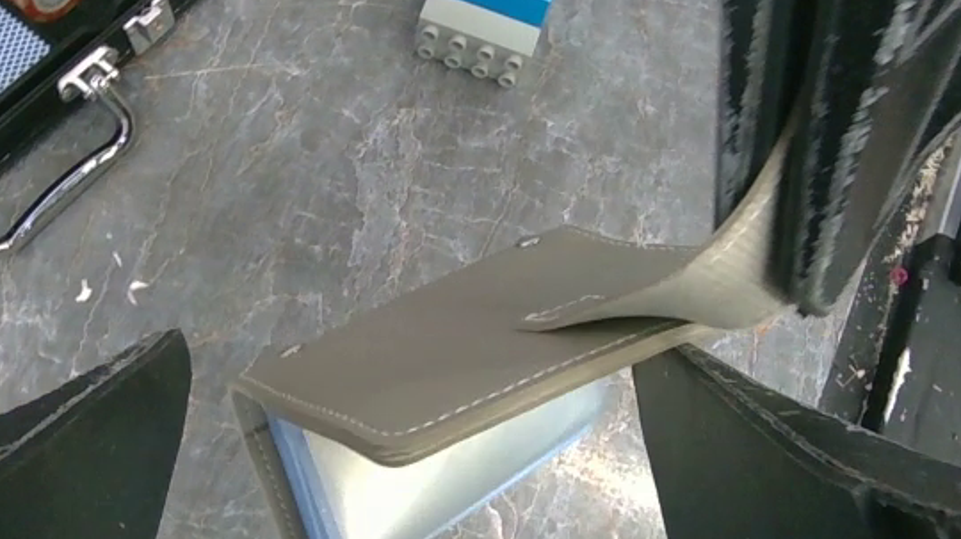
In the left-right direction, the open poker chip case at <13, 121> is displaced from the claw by 19 cm left.
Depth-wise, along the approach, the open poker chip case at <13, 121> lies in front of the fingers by 20 cm.
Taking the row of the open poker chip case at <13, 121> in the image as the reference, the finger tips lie below it.
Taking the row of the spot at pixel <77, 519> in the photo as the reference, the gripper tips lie above it.
